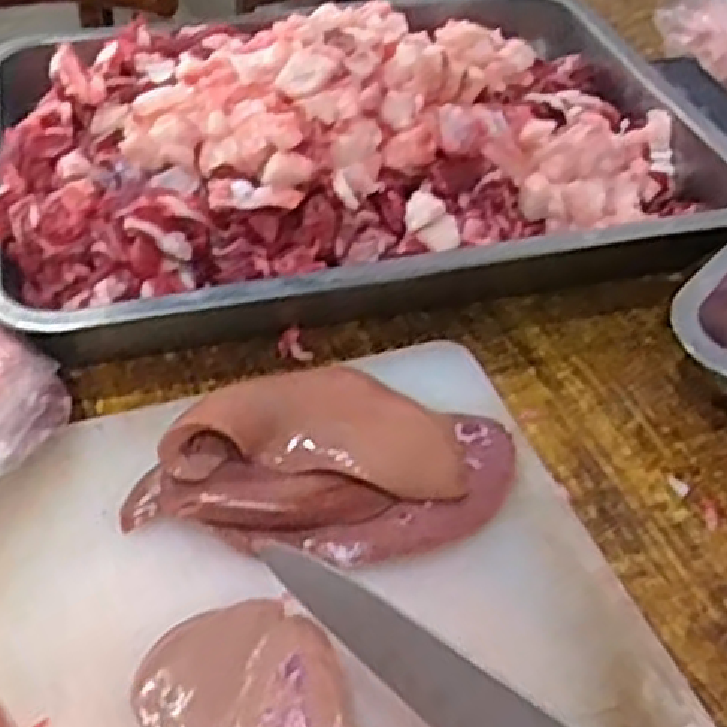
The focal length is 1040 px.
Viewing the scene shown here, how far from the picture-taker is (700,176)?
565 mm

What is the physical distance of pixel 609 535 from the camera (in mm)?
421

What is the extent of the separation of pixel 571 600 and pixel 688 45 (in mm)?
451

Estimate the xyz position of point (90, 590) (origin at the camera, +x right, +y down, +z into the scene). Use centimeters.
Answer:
(-10.1, 8.4, 38.3)

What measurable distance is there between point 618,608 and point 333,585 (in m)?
0.120

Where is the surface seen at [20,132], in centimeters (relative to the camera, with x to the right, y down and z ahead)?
(-17.7, -12.0, 52.8)

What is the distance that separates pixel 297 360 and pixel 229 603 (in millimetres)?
147

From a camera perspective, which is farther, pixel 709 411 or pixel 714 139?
pixel 714 139

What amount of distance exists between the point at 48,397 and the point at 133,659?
0.387 ft

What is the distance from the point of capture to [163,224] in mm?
471

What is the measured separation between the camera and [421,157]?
0.510 m

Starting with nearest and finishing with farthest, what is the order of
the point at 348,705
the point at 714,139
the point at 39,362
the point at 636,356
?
the point at 348,705, the point at 39,362, the point at 636,356, the point at 714,139

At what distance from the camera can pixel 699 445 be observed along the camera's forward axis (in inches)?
18.16

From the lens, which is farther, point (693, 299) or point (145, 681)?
point (693, 299)

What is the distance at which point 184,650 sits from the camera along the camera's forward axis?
1.189ft

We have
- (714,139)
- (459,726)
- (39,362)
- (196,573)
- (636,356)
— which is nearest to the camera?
(459,726)

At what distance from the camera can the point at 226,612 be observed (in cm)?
37.2

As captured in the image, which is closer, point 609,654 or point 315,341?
point 609,654

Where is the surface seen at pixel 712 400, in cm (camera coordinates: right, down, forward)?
(16.0, 1.7, 47.8)

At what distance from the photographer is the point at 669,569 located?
41.0 centimetres

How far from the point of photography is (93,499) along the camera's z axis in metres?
0.413

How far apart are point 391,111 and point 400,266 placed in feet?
0.290

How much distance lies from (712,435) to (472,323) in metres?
0.125
